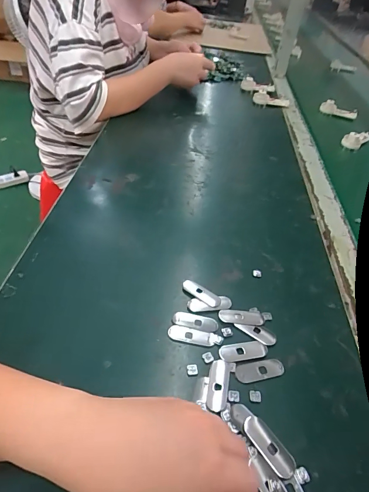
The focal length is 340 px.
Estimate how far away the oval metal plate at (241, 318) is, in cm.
37.7
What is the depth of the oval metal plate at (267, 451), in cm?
28.2
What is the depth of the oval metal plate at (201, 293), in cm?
40.1
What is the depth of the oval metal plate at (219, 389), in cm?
32.0
